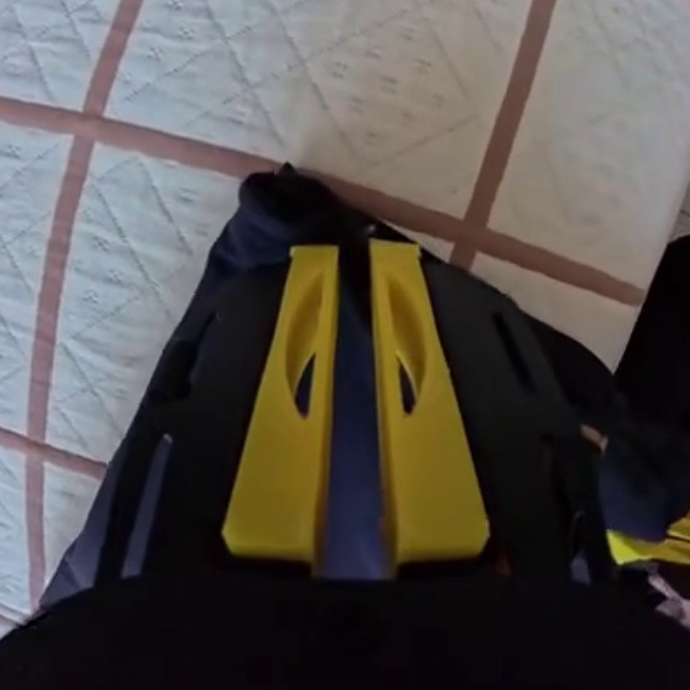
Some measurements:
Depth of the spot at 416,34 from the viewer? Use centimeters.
~19.2 centimeters.

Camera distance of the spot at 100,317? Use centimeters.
~22.6 centimeters.

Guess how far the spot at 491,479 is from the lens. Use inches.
~2.9 inches.

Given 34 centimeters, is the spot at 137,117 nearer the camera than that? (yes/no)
Yes.

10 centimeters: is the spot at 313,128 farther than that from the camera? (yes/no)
Yes.

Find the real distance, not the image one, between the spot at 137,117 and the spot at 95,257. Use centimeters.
~7.1 centimeters.

